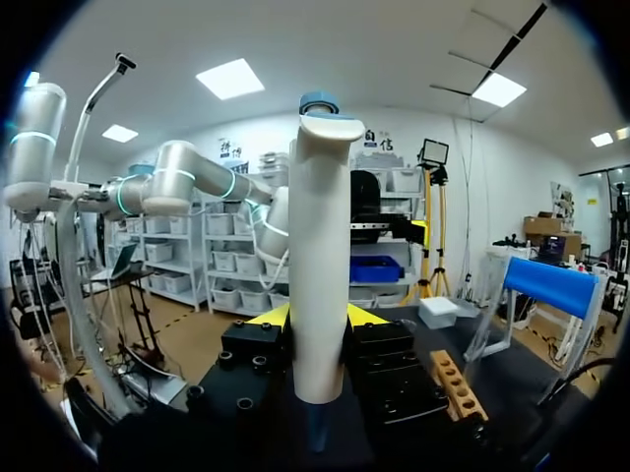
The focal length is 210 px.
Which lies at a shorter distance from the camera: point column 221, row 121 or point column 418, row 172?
point column 418, row 172
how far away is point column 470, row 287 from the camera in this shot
approximately 2.19 m
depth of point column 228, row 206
approximately 2.56 m
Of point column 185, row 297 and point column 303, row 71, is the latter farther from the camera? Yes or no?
no
